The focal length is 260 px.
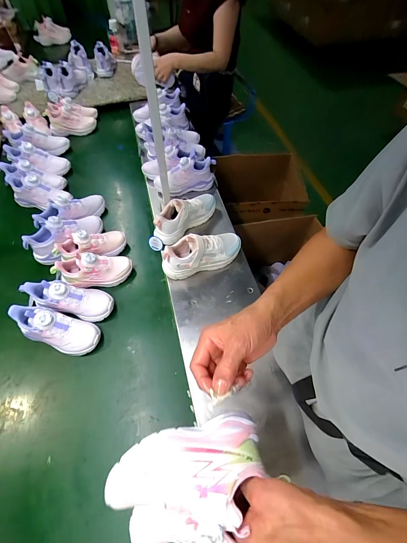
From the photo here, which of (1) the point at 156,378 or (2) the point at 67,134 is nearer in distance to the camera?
(1) the point at 156,378

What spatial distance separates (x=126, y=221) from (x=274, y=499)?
83.2cm

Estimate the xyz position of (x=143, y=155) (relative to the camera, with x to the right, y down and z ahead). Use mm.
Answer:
(-243, -464, 1056)

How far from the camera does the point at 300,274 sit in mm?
376

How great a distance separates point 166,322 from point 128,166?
742 millimetres

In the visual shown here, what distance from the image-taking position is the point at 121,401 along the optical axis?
1.922 ft

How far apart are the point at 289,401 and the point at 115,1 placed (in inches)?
95.71

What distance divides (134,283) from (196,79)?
3.508 ft

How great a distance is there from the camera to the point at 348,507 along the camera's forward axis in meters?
0.279

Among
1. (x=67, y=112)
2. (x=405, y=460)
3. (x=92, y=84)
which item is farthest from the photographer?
(x=92, y=84)

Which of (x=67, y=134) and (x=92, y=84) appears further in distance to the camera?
(x=92, y=84)

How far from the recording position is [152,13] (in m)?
1.671

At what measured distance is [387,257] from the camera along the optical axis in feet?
0.880

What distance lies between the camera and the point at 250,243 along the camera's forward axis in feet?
4.314

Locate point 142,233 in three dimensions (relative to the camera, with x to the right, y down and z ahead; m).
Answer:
(-0.204, -0.125, 0.872)

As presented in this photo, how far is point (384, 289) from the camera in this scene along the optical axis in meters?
0.267

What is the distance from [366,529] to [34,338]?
68.3 centimetres

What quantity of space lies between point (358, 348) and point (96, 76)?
5.813 feet

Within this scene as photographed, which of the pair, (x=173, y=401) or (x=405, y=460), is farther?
(x=173, y=401)

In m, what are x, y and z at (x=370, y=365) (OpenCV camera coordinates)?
(0.173, 0.099, 0.277)

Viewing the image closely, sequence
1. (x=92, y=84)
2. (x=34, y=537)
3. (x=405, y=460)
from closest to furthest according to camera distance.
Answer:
(x=405, y=460), (x=34, y=537), (x=92, y=84)

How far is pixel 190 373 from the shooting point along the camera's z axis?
0.623 m

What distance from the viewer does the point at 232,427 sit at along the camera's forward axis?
1.081 feet
